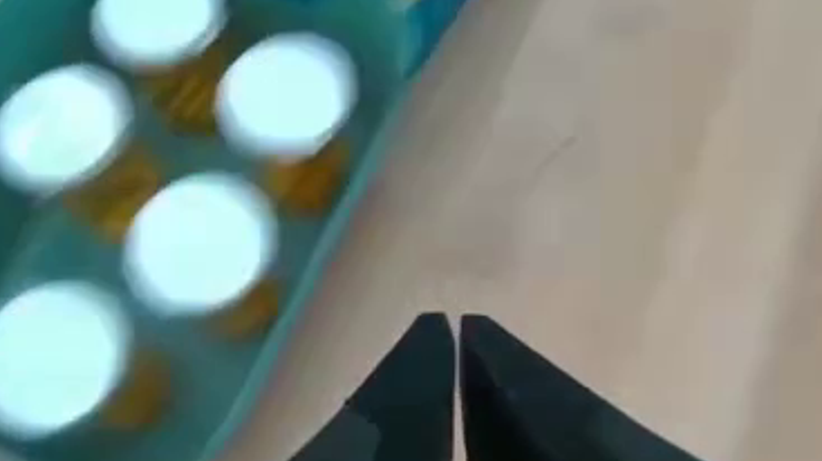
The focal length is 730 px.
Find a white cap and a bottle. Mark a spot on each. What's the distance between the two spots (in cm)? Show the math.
White cap: pixel (287, 83), depth: about 25.3 cm
Bottle: pixel (157, 12), depth: about 26.6 cm
Gap across the image: about 5.8 cm
Depth gap = 26.6 - 25.3 = 1.3 cm
Distance = sqrt(gap across the image^2 + depth gap^2) = sqrt(5.8^2 + 1.3^2) = 5.9 cm
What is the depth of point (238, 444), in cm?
27.5
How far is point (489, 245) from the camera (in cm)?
30.7
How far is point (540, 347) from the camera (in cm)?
29.0
